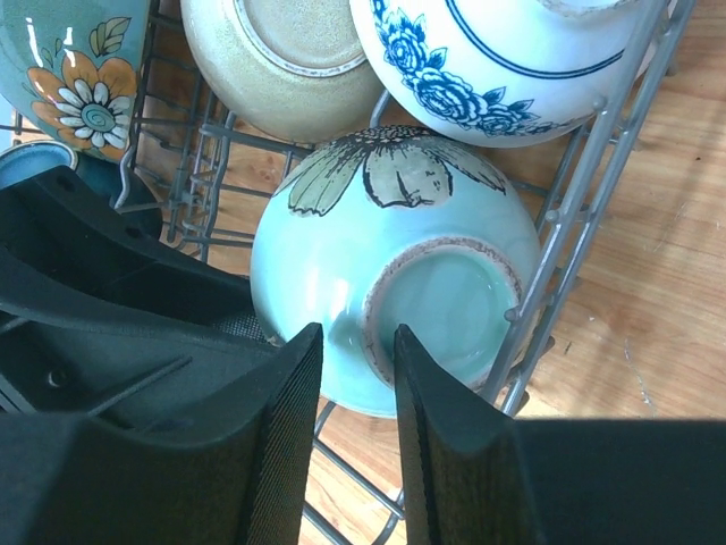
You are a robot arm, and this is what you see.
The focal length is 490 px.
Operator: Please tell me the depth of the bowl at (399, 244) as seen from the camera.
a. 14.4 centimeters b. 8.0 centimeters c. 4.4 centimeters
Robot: a. 14.4 centimeters
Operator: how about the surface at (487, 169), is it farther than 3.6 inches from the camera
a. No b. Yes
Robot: b. Yes
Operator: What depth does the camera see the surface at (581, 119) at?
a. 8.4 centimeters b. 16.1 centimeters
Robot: b. 16.1 centimeters
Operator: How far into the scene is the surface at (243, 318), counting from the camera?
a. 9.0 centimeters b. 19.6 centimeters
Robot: b. 19.6 centimeters
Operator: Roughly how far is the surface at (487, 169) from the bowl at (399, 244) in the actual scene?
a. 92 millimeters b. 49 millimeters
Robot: b. 49 millimeters
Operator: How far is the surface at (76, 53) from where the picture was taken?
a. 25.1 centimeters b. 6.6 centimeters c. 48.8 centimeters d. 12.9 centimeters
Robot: a. 25.1 centimeters
